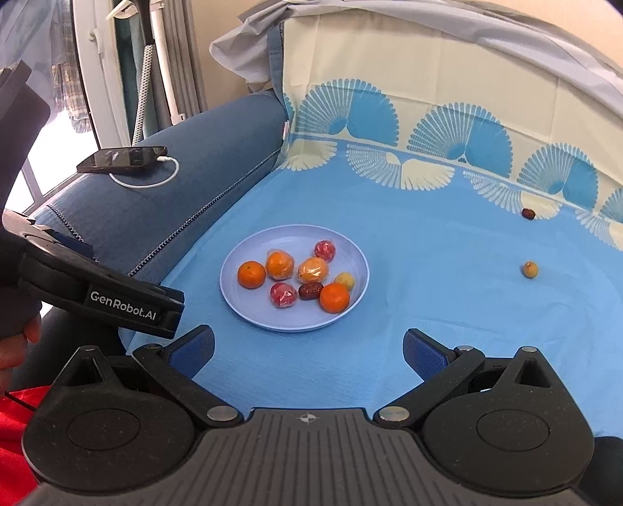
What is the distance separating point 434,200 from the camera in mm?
553

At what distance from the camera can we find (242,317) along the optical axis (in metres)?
0.356

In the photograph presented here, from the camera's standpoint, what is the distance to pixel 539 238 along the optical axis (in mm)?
446

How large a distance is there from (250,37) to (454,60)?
53.8cm

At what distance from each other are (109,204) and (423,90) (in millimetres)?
683

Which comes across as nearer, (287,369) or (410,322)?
(287,369)

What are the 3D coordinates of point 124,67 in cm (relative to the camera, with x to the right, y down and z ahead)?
(-64.5, -67.0, 69.1)

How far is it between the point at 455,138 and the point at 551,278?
1.324 feet

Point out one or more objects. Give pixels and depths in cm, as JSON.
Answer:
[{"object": "small yellowish fruit", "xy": [530, 269], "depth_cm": 37.4}, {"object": "plate", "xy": [234, 296], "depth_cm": 37.6}, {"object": "blue cloth", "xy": [428, 311], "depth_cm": 35.4}, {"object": "dark red date", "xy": [528, 213], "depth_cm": 48.7}]

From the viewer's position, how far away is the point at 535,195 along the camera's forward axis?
21.82 inches

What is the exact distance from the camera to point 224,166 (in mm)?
519

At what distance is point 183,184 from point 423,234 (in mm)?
408

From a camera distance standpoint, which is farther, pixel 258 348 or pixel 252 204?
pixel 252 204

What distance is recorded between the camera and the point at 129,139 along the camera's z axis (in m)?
0.922

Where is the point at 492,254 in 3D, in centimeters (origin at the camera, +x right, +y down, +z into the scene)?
(31.0, -1.1, 42.7)

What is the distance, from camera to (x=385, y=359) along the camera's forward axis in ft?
1.006

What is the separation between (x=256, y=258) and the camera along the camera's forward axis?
426 mm

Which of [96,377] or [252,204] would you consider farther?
[252,204]
